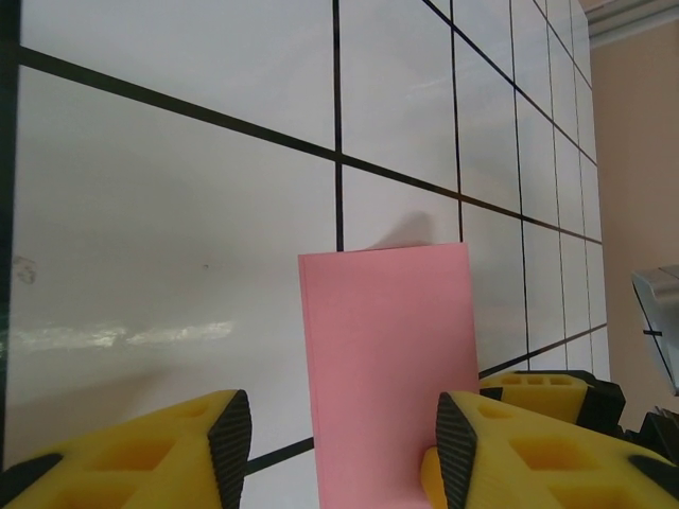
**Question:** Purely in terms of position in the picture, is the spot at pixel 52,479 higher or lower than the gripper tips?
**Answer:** lower

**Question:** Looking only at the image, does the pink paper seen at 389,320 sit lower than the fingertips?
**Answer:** no

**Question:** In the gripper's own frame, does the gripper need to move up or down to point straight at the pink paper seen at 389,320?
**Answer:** down

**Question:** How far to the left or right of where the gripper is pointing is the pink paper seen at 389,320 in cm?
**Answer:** 1.9cm right

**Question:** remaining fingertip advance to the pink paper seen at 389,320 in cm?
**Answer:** roughly 7.0cm

